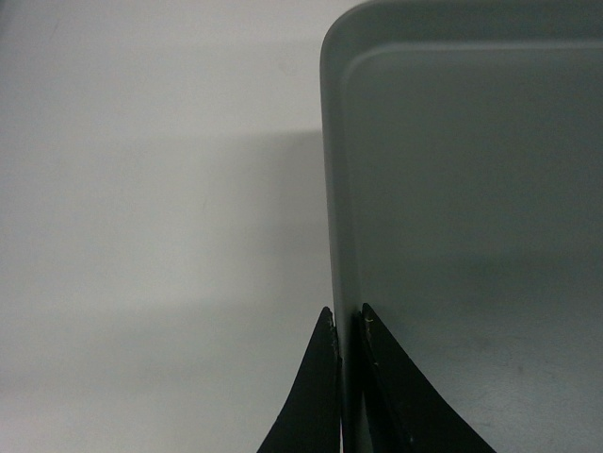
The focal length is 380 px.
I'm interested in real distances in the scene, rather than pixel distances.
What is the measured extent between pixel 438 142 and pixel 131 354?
0.526 ft

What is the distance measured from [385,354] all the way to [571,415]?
2.26 inches

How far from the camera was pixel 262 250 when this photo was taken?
19.6 centimetres

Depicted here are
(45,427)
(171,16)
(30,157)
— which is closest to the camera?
(45,427)

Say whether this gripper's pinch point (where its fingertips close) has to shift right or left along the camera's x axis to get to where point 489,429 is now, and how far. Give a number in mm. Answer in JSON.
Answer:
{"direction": "right", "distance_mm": 37}

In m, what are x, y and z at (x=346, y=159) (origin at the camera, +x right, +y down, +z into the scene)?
(0.014, -0.026, 0.128)

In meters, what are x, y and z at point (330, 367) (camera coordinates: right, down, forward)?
(0.005, 0.027, 0.076)

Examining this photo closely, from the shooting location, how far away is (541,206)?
12.0 centimetres

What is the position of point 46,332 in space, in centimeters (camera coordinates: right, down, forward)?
(-12.3, 4.7, 17.9)

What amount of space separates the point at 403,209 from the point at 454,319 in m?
0.037

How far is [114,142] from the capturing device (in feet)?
0.741

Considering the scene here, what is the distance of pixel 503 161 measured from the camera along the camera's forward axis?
12.8 centimetres

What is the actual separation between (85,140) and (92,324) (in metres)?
0.115

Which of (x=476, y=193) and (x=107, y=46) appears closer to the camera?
(x=476, y=193)

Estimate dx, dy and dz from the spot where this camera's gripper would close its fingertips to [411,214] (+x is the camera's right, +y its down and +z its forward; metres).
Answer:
(0.025, -0.029, 0.019)

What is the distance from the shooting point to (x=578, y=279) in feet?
0.358

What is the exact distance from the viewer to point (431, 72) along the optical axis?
146 millimetres

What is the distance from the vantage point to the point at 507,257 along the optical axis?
0.369 feet

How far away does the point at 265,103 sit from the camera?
237 millimetres

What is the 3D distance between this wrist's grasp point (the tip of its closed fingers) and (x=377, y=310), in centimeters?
1.4

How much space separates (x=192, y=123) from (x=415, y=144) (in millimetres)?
151

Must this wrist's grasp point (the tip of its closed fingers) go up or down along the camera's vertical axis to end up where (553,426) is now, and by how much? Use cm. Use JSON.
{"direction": "down", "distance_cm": 2.6}

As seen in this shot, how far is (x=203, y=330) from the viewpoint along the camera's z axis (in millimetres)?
179

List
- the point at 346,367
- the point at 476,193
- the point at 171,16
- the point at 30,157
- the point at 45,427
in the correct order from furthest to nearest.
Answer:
the point at 171,16 → the point at 30,157 → the point at 45,427 → the point at 476,193 → the point at 346,367

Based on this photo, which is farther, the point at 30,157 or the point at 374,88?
the point at 30,157

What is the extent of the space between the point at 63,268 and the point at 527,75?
228 millimetres

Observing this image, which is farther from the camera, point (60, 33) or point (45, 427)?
point (60, 33)
